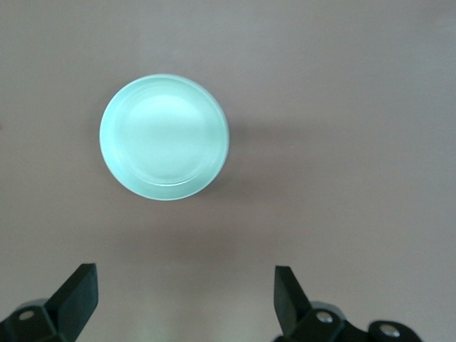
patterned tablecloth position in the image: Not in frame
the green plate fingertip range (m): 0.344
